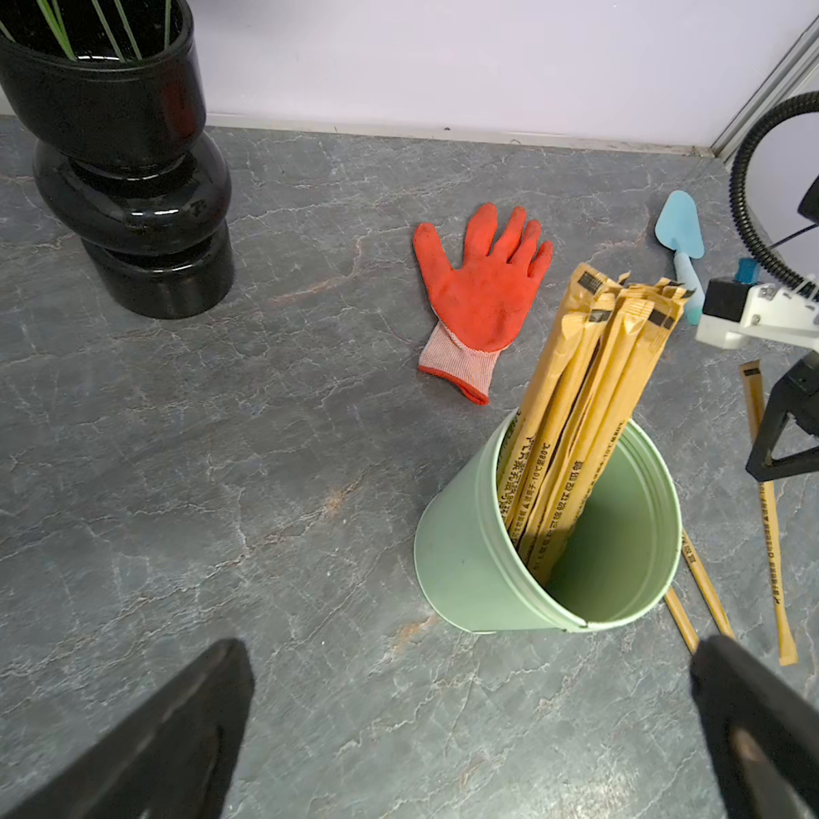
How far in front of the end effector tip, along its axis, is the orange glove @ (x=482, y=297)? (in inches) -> About 14.7 in along the axis.
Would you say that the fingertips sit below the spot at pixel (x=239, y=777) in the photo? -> No.
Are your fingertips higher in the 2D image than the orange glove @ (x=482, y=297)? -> No.
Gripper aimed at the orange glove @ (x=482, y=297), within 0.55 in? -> no
